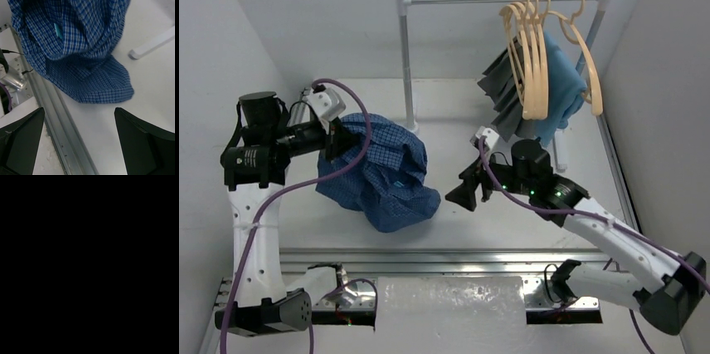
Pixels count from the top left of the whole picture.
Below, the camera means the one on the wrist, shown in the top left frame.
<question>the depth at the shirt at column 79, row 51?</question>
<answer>about 192 mm</answer>
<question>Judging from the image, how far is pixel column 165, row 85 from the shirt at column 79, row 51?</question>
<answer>about 312 mm</answer>
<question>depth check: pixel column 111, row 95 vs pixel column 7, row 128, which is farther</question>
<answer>pixel column 111, row 95</answer>
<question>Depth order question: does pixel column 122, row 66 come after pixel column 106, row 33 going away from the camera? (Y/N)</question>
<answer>Y</answer>
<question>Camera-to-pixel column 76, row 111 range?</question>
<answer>about 432 mm</answer>
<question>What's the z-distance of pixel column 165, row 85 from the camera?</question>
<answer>about 403 mm</answer>
